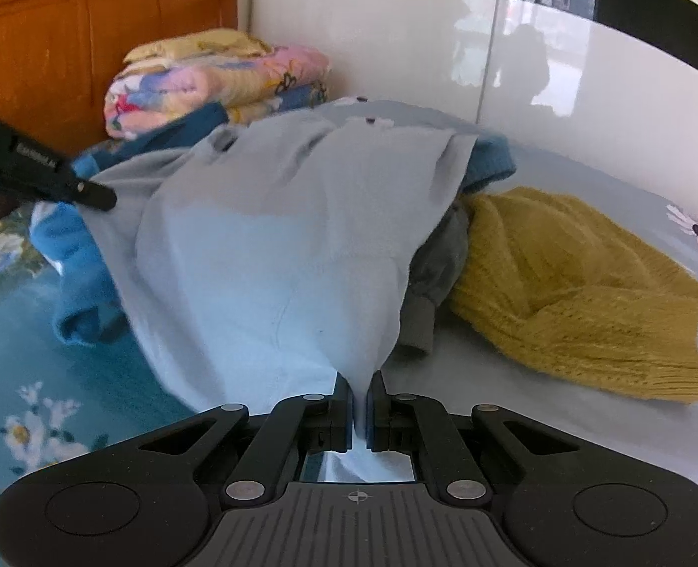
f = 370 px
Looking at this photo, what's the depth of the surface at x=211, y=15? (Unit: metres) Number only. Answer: 1.056
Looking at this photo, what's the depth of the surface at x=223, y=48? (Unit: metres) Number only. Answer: 0.851
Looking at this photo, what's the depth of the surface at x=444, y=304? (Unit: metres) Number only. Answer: 0.304
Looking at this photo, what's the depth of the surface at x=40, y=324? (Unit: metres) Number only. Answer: 0.316
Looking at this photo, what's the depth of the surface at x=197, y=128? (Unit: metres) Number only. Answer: 0.497
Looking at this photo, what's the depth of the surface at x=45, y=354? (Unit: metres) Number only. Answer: 0.286
